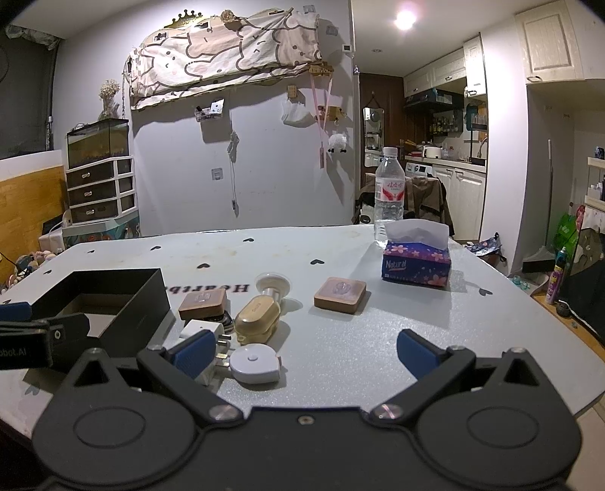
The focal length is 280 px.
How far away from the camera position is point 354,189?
131.2cm

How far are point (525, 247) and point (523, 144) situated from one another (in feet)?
2.055

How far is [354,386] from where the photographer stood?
256mm

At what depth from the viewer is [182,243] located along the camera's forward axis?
694 mm

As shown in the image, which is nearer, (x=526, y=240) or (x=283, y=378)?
(x=283, y=378)

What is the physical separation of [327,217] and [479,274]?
94.2 centimetres

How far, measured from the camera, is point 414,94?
104.62 inches

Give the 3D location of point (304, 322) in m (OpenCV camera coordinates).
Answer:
(-0.006, 0.079, 0.364)

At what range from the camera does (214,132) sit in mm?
1167

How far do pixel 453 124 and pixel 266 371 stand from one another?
3288 millimetres

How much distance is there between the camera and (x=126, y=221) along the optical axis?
1162 millimetres

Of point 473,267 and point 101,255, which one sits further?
point 101,255

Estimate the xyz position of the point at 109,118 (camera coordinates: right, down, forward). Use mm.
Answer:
(-908, -654, 918)

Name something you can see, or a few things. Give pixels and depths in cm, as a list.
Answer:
- round white puck (255, 364): 26.8 cm
- tissue pack (416, 264): 43.4 cm

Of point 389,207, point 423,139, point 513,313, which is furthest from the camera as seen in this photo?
point 423,139

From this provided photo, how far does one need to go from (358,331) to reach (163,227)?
1.298 meters

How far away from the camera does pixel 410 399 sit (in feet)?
0.193

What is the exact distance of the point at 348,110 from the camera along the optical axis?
1.156m
